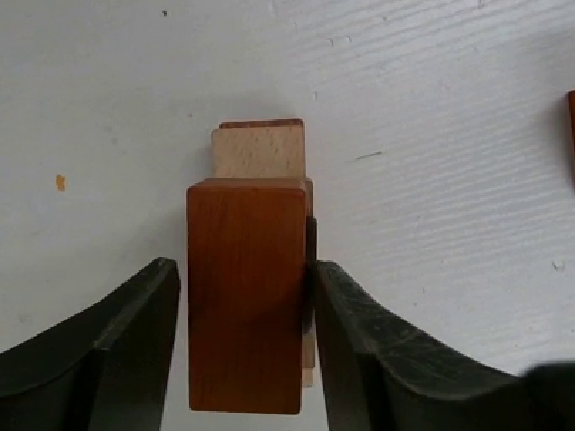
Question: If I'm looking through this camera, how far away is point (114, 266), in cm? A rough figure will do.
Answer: Roughly 22cm.

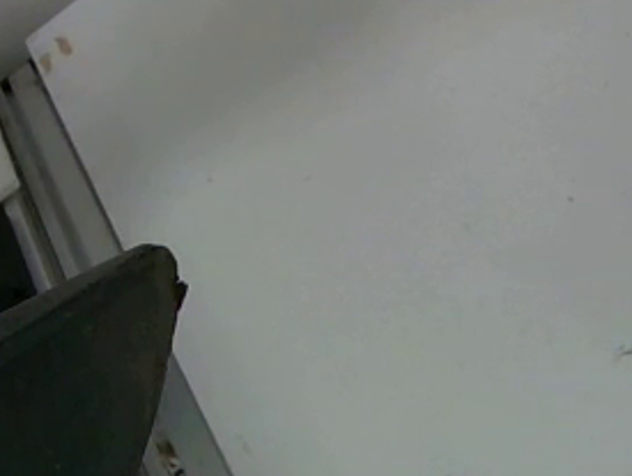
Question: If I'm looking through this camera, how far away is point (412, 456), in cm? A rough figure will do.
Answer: Roughly 43cm.

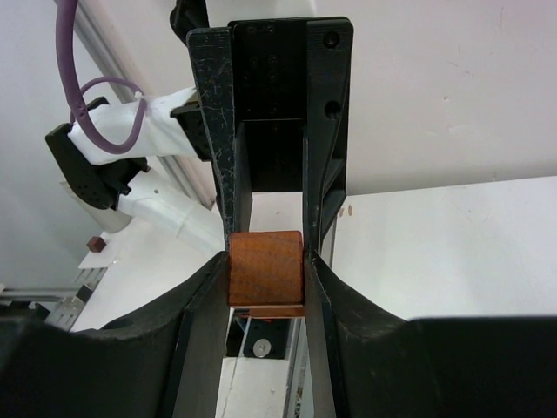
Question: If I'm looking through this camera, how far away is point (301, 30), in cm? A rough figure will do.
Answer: Roughly 17cm.

